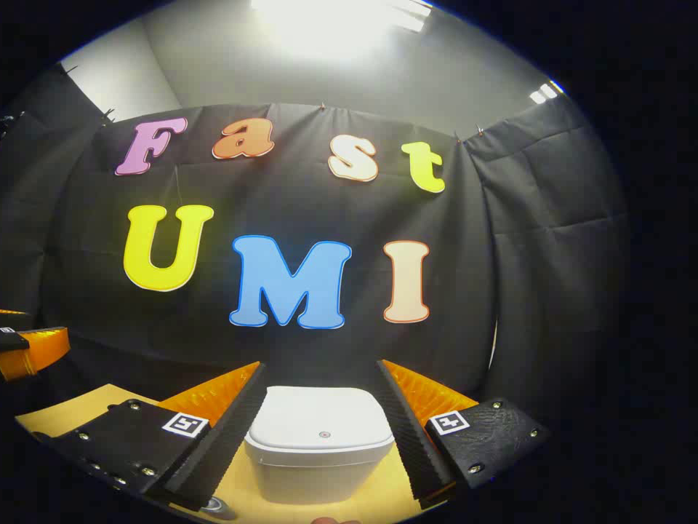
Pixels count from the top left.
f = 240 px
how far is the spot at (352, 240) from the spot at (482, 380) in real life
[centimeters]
around 85.4 centimeters
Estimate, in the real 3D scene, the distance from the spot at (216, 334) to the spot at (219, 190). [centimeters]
around 51.1 centimeters
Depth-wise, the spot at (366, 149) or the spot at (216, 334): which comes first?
the spot at (216, 334)
